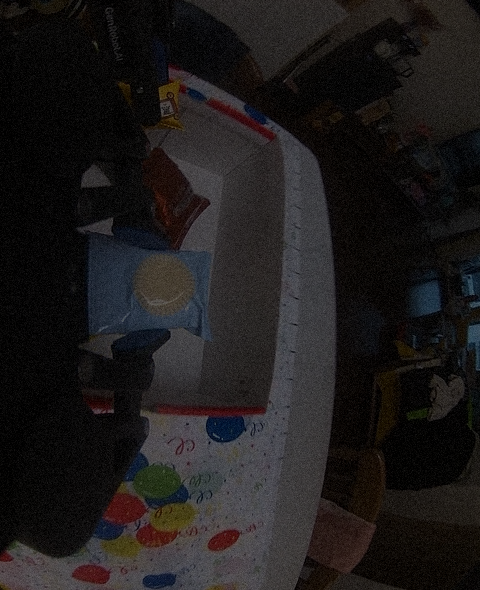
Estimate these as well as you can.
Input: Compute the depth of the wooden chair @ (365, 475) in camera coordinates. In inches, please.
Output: The camera is 18.2 inches from the wooden chair @ (365, 475).
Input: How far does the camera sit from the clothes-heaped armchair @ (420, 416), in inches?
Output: Its depth is about 46.2 inches.
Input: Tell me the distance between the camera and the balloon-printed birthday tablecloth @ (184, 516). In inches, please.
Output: Depth: 9.2 inches.
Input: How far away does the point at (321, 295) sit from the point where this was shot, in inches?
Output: Depth: 16.5 inches.
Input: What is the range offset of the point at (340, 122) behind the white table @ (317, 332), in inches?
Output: The point at (340, 122) sits 56.9 inches further back.
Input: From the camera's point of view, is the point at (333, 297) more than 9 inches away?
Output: Yes
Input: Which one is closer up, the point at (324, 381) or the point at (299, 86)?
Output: Pretty sure it's the point at (324, 381).
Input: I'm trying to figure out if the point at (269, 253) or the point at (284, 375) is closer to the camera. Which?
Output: Pretty sure it's the point at (269, 253).
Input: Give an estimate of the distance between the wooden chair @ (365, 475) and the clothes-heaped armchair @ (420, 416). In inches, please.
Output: approx 43.7 inches
